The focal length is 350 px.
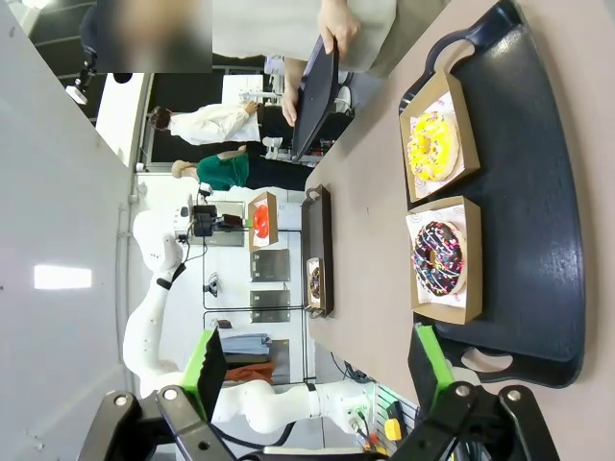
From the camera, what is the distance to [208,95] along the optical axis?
4684mm

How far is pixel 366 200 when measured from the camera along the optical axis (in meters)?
0.73

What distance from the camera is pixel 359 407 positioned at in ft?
3.28

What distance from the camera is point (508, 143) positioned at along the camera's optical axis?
0.32 metres

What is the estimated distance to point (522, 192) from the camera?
1.008ft

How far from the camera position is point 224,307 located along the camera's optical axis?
13.834 feet

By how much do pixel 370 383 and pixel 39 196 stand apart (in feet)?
8.47

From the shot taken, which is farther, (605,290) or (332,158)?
(332,158)

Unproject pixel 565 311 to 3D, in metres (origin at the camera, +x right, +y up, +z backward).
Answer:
(0.227, -0.066, -0.251)

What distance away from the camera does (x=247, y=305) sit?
4285 mm

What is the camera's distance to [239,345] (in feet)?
13.04

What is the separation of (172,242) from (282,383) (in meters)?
3.81

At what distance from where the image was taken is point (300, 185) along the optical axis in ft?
10.37

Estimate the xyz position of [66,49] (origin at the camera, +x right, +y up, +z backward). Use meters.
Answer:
(-3.710, 2.856, -3.775)

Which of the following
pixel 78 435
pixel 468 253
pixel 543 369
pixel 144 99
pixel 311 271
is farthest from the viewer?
pixel 144 99

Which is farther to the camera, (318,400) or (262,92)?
(262,92)

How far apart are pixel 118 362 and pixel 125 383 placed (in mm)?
350

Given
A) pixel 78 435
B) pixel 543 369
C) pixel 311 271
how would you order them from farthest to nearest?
pixel 78 435 > pixel 311 271 > pixel 543 369

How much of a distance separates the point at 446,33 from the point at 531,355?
43.2cm

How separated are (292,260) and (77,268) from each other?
261.4 centimetres

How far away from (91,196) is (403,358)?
352.3 centimetres

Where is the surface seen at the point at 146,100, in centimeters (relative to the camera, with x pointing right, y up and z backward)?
(-237.6, 197.9, -435.2)

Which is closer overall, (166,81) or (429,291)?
(429,291)
